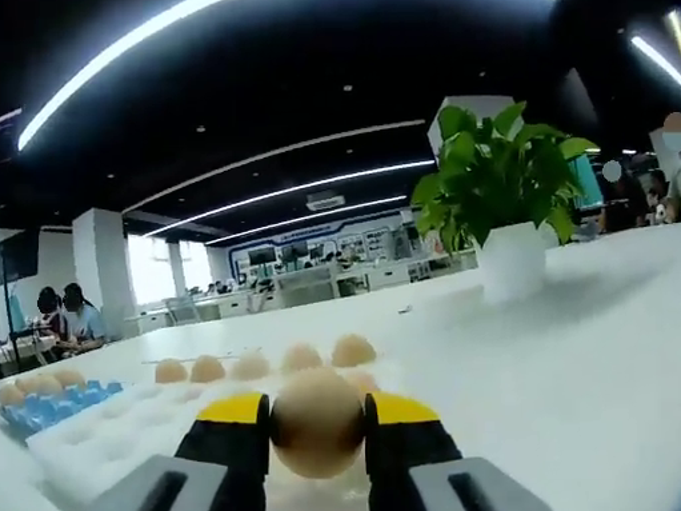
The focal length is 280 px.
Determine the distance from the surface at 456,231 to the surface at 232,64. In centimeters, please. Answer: 258.2
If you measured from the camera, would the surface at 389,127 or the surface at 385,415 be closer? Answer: surface at 385,415
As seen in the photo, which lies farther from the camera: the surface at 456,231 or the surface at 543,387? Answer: surface at 456,231
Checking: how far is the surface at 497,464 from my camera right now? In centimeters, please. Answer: 10.4
